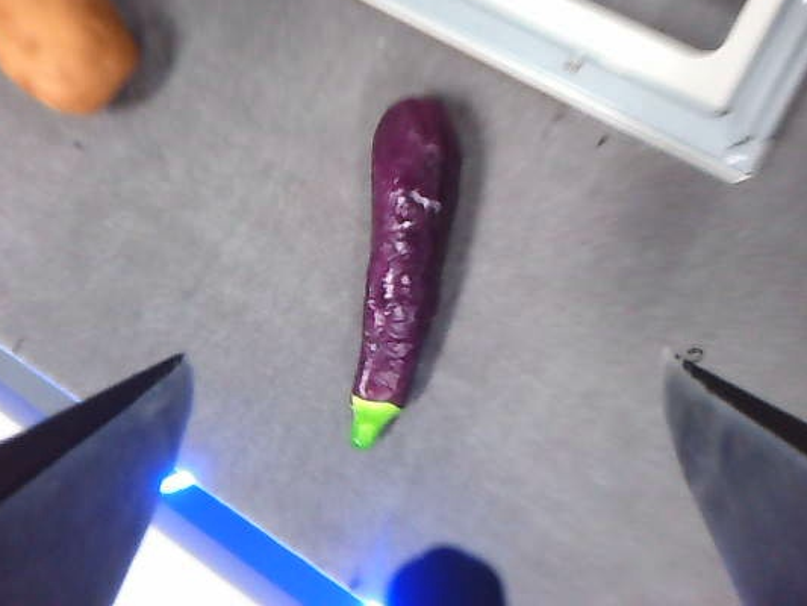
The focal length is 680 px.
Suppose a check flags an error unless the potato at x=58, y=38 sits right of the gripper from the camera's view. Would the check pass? No
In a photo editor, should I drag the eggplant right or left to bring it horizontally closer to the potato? Left
